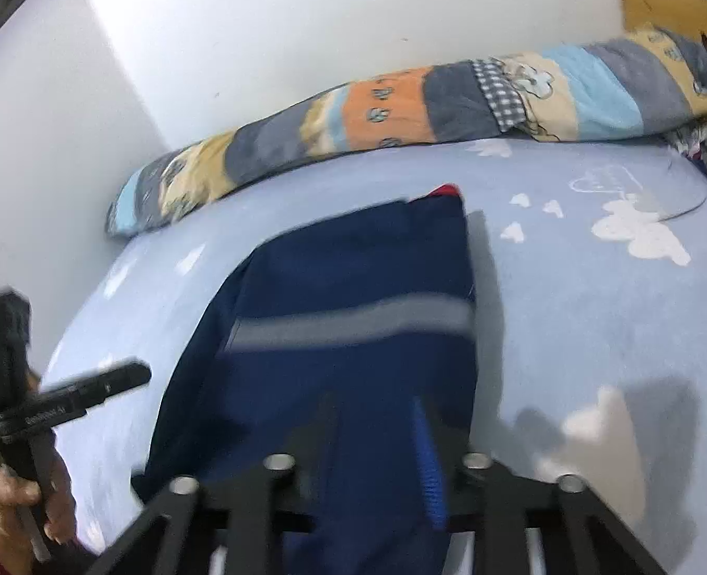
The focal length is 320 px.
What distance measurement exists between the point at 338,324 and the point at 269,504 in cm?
18.0

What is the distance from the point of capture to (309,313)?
10.23 inches

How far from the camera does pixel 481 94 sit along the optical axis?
442mm

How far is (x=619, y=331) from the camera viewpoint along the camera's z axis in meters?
0.19

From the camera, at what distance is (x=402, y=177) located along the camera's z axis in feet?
1.60

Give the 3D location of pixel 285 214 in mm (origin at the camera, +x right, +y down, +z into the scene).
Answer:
(-116, -125, 531)

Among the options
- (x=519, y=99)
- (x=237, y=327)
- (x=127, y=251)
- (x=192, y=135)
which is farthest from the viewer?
(x=192, y=135)

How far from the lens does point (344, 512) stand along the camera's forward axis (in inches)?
5.85

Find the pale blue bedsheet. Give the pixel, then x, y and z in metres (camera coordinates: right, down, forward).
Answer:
[602,325], at (0.199, 0.026, 0.202)

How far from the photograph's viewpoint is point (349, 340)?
0.734ft

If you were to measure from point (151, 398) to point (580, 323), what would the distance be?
0.47 meters

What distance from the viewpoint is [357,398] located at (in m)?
0.20

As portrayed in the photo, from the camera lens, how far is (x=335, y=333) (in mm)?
235

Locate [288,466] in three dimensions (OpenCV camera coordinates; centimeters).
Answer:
(-1.7, 4.5, 7.2)

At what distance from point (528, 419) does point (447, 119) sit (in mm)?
496

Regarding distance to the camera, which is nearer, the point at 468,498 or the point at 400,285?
the point at 468,498

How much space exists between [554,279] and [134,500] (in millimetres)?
490

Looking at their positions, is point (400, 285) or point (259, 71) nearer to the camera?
point (400, 285)
